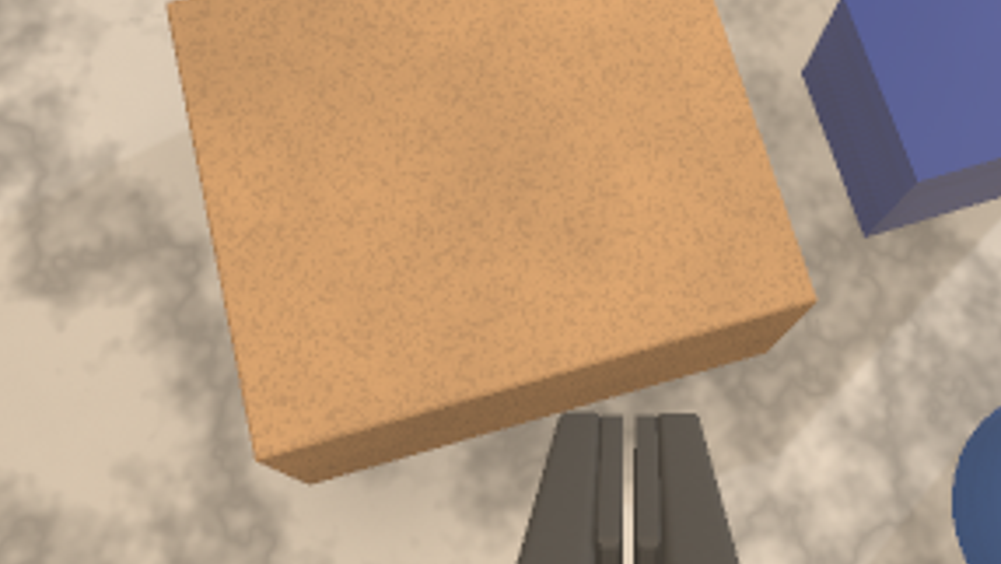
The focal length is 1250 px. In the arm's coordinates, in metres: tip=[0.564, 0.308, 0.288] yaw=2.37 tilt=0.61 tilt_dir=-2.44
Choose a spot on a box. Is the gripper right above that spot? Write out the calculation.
Box: pixel (481, 183)
Going straight down, the gripper lands at: (568, 555)
Error right in the picture ~ -0.024 m
Error up in the picture ~ 0.082 m
Picture right, in the arm's axes = (cos(yaw), sin(yaw)) = (cos(2.37), sin(2.37)) = (-0.717, 0.697)
Picture up, in the arm's axes = (-sin(yaw), cos(yaw)) = (-0.697, -0.717)
Move = error right * picture right + error up * picture up = -0.024 * (-0.717, 0.697) + 0.082 * (-0.697, -0.717) = (-0.040, -0.076) m
Goal = tip + move = (0.564, 0.308) + (-0.040, -0.076) = (0.524, 0.232) m
Length of the move = sqrt((-0.040)**2 + (-0.076)**2) = 0.086 m
Lined up (within 0.02 m)? 0.086 >= 0.02, so no
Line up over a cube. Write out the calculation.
Cube: pixel (950, 89)
Going straight down, the gripper lands at: (568, 555)
Error right in the picture ~ 0.096 m
Error up in the picture ~ 0.116 m
Picture right, in the arm's axes = (cos(yaw), sin(yaw)) = (cos(2.37), sin(2.37)) = (-0.717, 0.697)
Picture up, in the arm's axes = (-sin(yaw), cos(yaw)) = (-0.697, -0.717)
Move = error right * picture right + error up * picture up = 0.096 * (-0.717, 0.697) + 0.116 * (-0.697, -0.717) = (-0.150, -0.016) m
Goal = tip + move = (0.564, 0.308) + (-0.150, -0.016) = (0.414, 0.292) m
Length of the move = sqrt((-0.150)**2 + (-0.016)**2) = 0.151 m
Lined up to begin with (within 0.02 m)? 0.151 >= 0.02, so no
